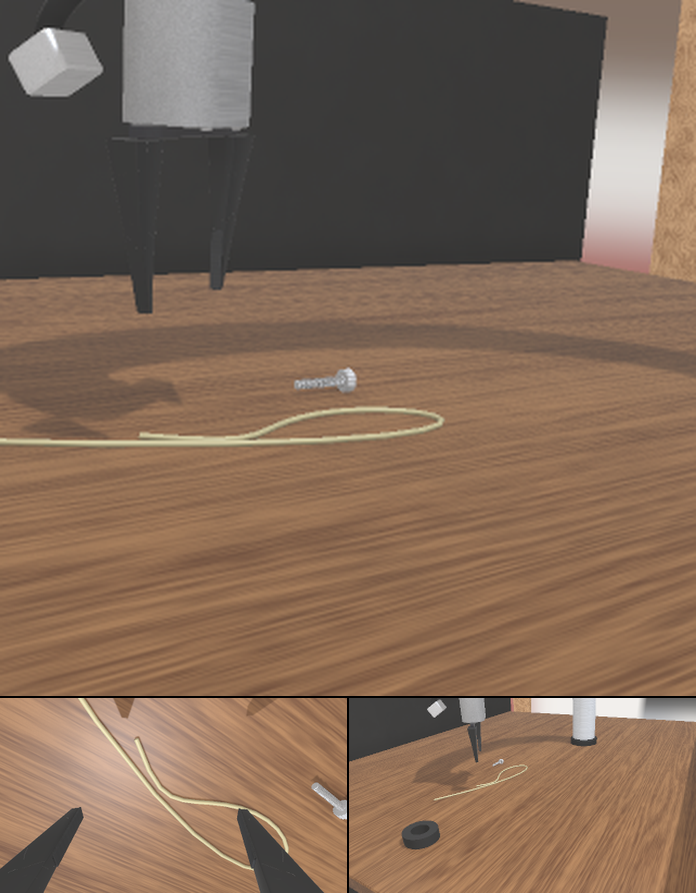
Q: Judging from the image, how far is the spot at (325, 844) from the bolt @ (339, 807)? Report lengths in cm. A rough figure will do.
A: 5
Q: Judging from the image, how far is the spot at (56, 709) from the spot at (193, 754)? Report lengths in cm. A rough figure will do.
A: 9
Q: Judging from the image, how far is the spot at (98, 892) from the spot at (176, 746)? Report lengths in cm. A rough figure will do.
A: 17
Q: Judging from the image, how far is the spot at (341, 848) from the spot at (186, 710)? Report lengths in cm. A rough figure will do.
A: 19
